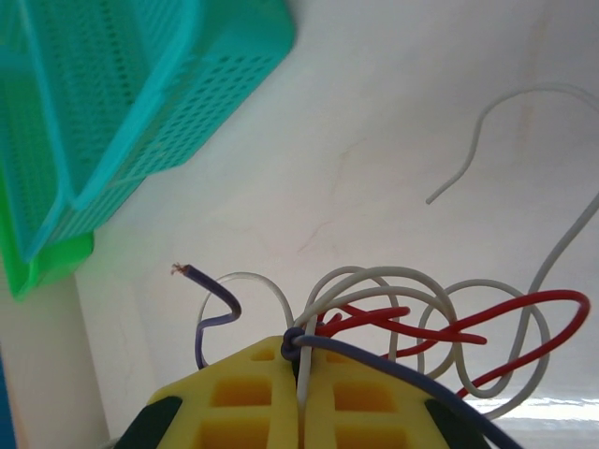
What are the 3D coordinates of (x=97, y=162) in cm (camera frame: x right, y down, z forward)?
(-19.0, -5.9, 34.7)

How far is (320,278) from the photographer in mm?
269

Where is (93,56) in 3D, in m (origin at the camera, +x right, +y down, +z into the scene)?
(-0.213, -0.175, 0.379)

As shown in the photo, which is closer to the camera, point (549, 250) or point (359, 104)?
point (549, 250)

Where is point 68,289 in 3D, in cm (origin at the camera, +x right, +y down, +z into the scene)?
(-47.4, 13.5, 75.5)

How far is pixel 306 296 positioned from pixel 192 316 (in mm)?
185

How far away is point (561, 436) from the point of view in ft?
0.566

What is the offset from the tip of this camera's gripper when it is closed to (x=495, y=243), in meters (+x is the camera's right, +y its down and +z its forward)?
(0.098, -0.024, 0.090)

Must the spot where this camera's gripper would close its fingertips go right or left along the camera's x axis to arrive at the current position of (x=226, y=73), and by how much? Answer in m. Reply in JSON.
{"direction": "left", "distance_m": 0.048}

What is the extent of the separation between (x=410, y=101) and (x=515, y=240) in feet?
0.305

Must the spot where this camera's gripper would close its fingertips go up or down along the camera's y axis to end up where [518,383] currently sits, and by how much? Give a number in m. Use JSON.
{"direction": "down", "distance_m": 0.047}

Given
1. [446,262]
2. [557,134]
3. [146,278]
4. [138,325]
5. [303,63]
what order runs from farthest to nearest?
[138,325] > [146,278] > [303,63] > [446,262] > [557,134]

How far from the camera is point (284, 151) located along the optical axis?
280mm

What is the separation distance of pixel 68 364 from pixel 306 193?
27.65 inches

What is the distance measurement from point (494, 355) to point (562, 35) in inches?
6.05

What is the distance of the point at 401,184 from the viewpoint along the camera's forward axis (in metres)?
0.216

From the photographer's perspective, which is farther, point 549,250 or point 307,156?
point 307,156

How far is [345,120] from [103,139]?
0.251 m

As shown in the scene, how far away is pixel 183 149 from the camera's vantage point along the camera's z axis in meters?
0.331

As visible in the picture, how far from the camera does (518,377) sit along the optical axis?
7.18 inches

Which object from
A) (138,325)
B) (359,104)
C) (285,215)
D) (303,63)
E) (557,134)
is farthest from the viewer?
(138,325)

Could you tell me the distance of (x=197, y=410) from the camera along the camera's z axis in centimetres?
6.0

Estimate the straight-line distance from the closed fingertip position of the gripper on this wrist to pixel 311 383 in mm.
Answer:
26

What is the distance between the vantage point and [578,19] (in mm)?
152

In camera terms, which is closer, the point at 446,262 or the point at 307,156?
the point at 446,262

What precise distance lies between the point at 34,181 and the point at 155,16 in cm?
33.0

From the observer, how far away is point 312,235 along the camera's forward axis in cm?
27.0
